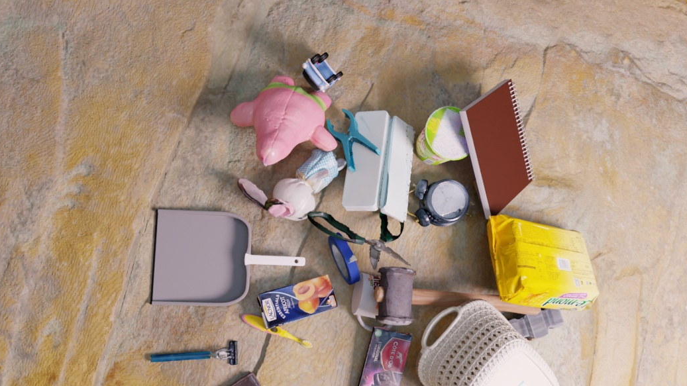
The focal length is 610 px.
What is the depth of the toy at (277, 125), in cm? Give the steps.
Edges: (230, 119), (325, 119)
Actual size across the line of sight ≈ 16.4 cm
Apparent size = 325 - 230 = 95 px
Distance from the camera = focal length × actual size / apparent size = 610 × 16.4 / 95 = 105.3 cm
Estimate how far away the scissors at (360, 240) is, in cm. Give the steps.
Edges: (308, 213), (409, 265)
Actual size across the line of sight ≈ 19.7 cm
Apparent size = √((409 - 308)² + (265 - 213)²) = 114 px
Distance from the camera = focal length × actual size / apparent size = 610 × 19.7 / 114 = 105.4 cm
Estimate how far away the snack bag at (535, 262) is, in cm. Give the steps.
Edges: (491, 262), (591, 262)
Actual size across the line of sight ≈ 18.2 cm
Apparent size = 591 - 491 = 100 px
Distance from the camera = focal length × actual size / apparent size = 610 × 18.2 / 100 = 111.0 cm
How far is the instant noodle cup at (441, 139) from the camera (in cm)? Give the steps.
Edges: (442, 106), (441, 163)
Actual size across the line of sight ≈ 10.5 cm
Apparent size = √((442 - 441)² + (163 - 106)²) = 57 px
Distance from the camera = focal length × actual size / apparent size = 610 × 10.5 / 57 = 112.4 cm
